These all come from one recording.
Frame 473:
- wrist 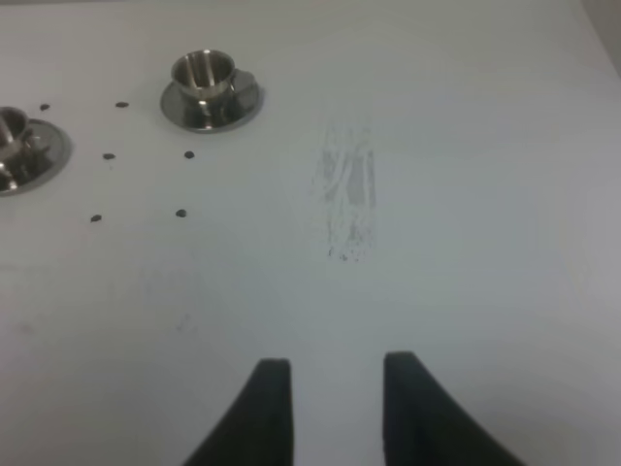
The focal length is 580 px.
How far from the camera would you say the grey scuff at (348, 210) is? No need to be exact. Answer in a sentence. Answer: The camera is separated from the grey scuff at (348, 210) by 47 centimetres.
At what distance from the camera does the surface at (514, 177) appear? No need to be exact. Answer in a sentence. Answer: Seen from the camera, the surface at (514, 177) lies at a depth of 49 centimetres.
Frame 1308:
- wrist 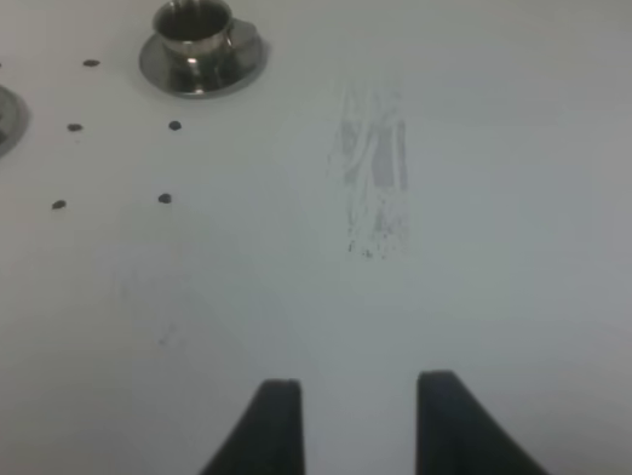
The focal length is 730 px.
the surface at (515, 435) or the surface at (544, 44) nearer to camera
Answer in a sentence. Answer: In the comparison between the surface at (515, 435) and the surface at (544, 44), the closer to the camera is the surface at (515, 435).
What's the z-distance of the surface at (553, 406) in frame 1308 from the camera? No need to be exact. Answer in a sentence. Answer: Along the camera's viewing axis, the surface at (553, 406) in frame 1308 is 37 centimetres out.
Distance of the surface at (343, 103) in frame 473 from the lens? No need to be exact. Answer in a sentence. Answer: From the lens, the surface at (343, 103) in frame 473 is about 56 centimetres away.
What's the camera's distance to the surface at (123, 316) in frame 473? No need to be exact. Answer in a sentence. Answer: The camera's distance to the surface at (123, 316) in frame 473 comes out to 41 centimetres.
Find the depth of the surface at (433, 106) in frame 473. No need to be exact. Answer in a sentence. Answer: The surface at (433, 106) in frame 473 is at a depth of 55 centimetres.
